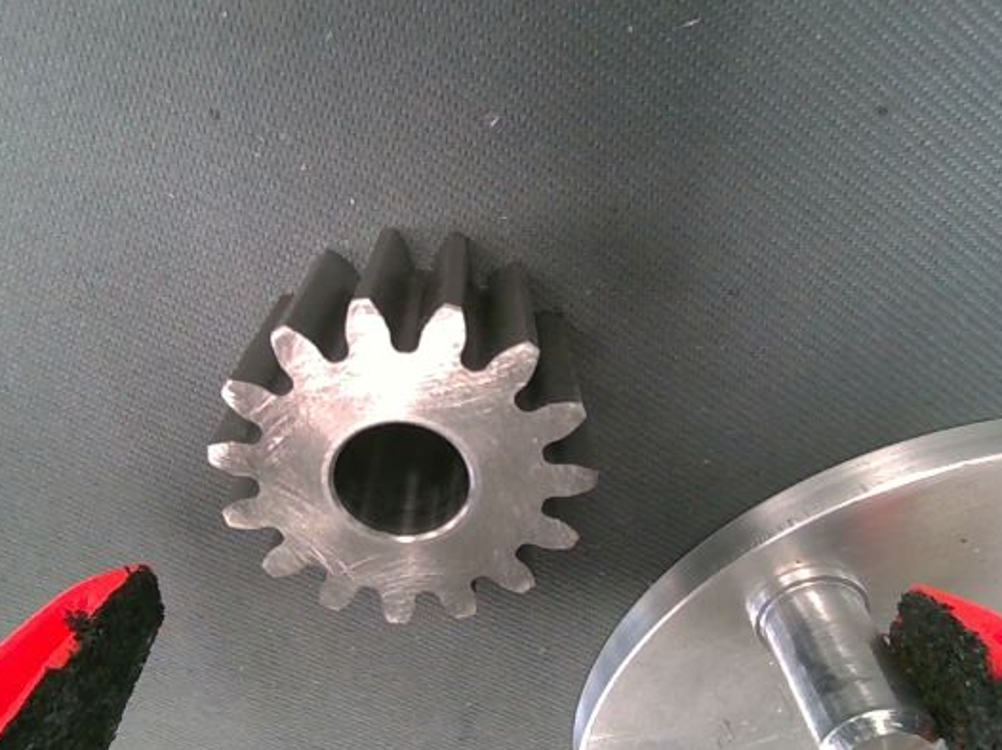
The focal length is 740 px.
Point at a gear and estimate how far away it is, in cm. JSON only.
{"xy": [400, 398], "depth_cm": 7.5}
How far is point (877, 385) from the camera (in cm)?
9.9
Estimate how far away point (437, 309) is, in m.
0.071
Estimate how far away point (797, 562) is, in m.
0.106
